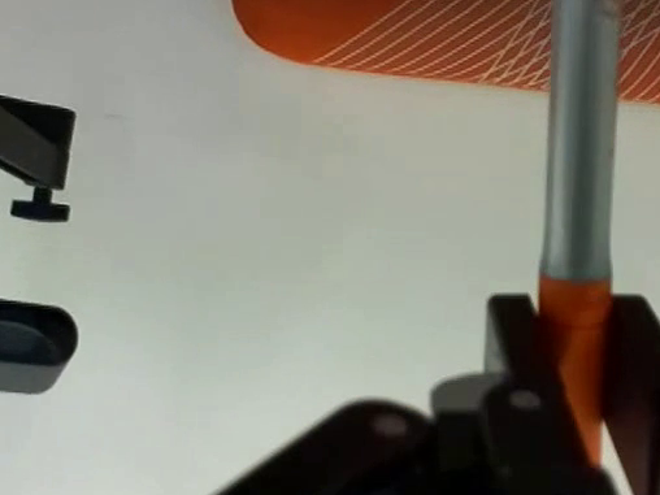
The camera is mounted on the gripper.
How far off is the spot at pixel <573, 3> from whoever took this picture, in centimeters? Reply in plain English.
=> In this image, the depth of the spot at pixel <573, 3> is roughly 15.3 centimeters.
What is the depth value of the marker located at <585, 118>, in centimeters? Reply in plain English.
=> Looking through the camera, the marker located at <585, 118> is about 15.5 centimeters away.
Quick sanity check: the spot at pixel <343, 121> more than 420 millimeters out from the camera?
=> yes
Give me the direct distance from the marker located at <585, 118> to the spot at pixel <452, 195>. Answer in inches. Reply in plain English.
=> The spot at pixel <452, 195> lies at a distance from the marker located at <585, 118> of about 34.0 inches.
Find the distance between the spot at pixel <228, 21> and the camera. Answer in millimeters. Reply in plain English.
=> In this image, the depth of the spot at pixel <228, 21> is roughly 1042 millimeters.
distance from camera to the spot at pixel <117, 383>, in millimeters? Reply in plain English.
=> The z-distance from the camera to the spot at pixel <117, 383> is 1024 millimeters.
